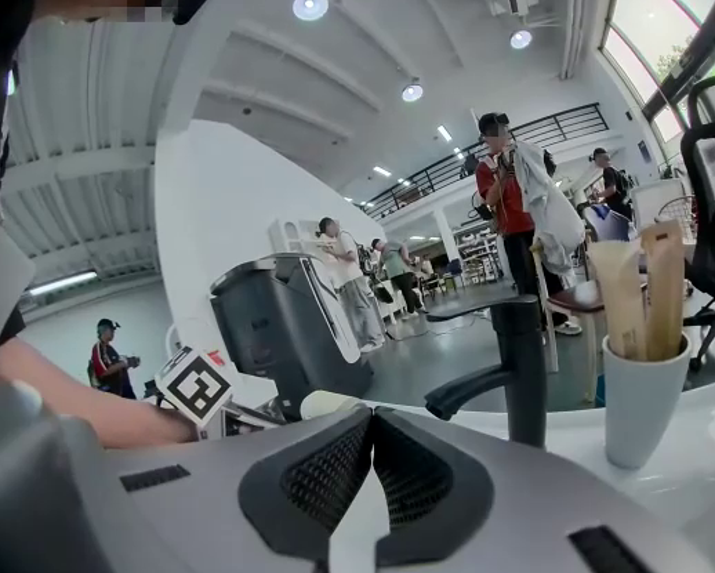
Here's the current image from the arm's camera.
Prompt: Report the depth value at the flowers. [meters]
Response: no flowers in view

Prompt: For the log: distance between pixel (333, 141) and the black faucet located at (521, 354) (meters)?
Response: roughly 7.13 m

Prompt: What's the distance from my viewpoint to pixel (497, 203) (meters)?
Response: roughly 1.14 m

